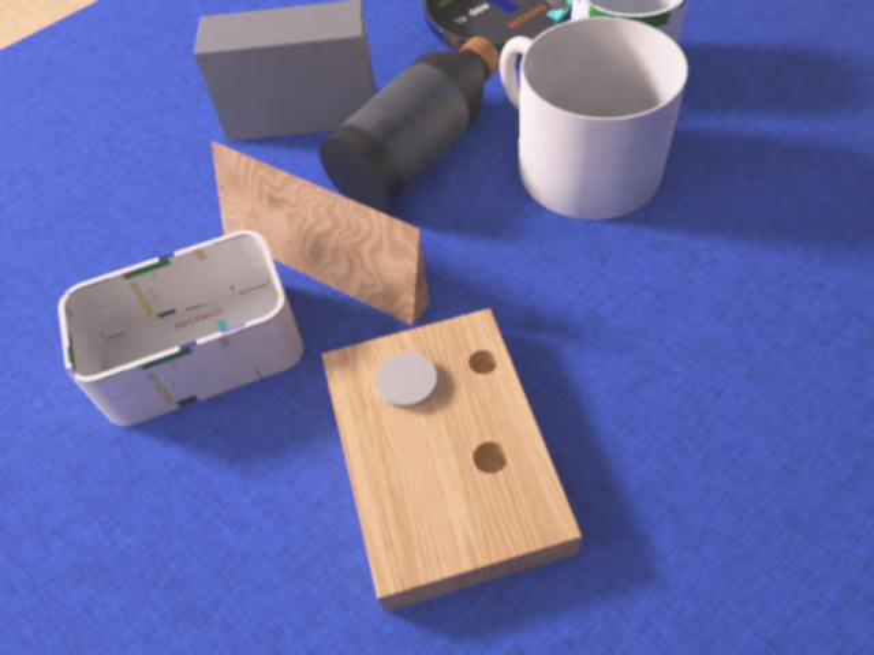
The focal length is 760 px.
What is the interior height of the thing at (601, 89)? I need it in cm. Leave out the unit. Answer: 8.1
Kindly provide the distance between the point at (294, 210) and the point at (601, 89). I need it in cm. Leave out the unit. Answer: 23.1
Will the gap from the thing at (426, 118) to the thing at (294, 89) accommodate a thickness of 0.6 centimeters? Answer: Yes
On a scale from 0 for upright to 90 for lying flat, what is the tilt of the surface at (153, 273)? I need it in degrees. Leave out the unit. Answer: 0
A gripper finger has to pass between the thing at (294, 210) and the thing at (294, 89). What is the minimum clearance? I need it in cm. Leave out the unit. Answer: 7.9
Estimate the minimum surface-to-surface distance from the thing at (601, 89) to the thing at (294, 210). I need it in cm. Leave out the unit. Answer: 10.8
